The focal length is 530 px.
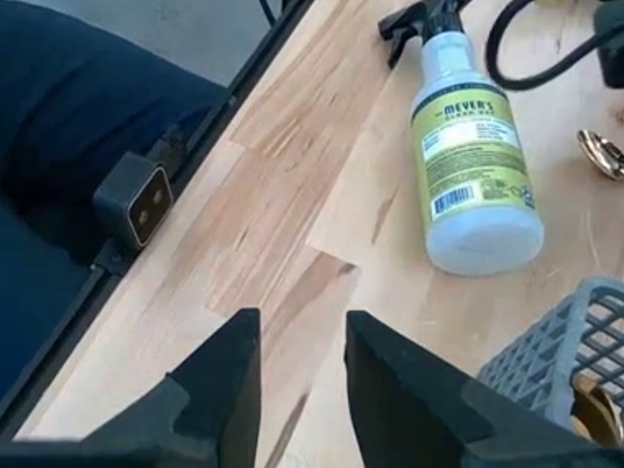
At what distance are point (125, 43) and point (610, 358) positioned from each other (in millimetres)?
564

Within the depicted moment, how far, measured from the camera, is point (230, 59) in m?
1.455

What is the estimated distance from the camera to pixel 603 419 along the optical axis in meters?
0.162

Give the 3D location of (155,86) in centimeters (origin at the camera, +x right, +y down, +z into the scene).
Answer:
(-17.1, -16.1, 57.0)

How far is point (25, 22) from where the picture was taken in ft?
1.813

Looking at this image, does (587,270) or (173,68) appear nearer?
(587,270)

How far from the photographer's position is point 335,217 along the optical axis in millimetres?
382

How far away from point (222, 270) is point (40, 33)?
39.0 centimetres

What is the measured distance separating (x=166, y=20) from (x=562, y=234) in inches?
55.13

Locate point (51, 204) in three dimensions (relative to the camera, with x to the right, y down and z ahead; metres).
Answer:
(-0.295, -0.034, 0.579)

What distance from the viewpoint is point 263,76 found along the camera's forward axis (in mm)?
448

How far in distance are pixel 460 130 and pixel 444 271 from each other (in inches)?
3.64

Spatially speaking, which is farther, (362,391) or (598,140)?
(598,140)

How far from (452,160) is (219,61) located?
48.49 inches

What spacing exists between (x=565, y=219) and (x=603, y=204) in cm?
3.5

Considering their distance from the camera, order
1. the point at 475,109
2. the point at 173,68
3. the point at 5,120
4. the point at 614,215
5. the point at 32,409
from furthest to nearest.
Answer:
the point at 173,68, the point at 5,120, the point at 614,215, the point at 475,109, the point at 32,409

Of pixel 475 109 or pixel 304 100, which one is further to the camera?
pixel 304 100

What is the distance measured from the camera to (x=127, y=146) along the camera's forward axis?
55.2 centimetres

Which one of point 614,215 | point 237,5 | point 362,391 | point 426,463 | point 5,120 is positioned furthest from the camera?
point 237,5

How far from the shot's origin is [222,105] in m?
0.426

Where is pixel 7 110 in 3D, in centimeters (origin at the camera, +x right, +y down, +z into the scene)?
(-31.2, -12.6, 51.8)

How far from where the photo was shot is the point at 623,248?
0.395 metres

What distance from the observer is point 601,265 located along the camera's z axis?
38.6 cm
